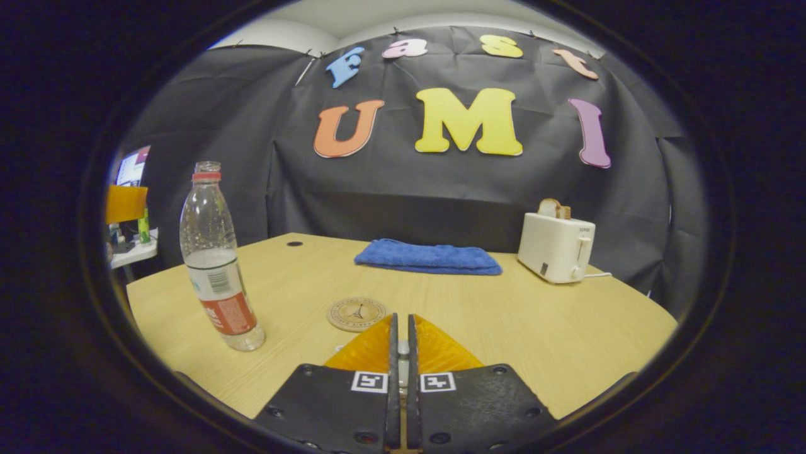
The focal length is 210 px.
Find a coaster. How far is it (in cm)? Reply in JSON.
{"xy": [354, 313], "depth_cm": 28.9}
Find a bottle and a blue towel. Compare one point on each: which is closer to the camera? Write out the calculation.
Bottle: pixel (233, 316), depth: about 15.2 cm
Blue towel: pixel (443, 259), depth: about 52.6 cm
Depths: 15.2 < 52.6
Closer to the camera: bottle
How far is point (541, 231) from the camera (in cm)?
43.0
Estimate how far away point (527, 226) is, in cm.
51.1
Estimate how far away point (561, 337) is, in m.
0.196
